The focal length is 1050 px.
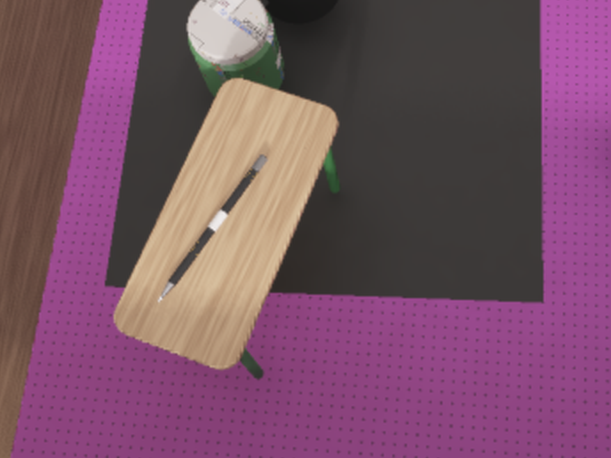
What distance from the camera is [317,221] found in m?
1.002

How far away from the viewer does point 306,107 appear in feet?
2.919

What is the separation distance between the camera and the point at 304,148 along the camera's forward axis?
2.881 ft

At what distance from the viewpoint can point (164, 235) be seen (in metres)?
0.868

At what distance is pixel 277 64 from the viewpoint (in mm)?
1013

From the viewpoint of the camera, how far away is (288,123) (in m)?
0.887
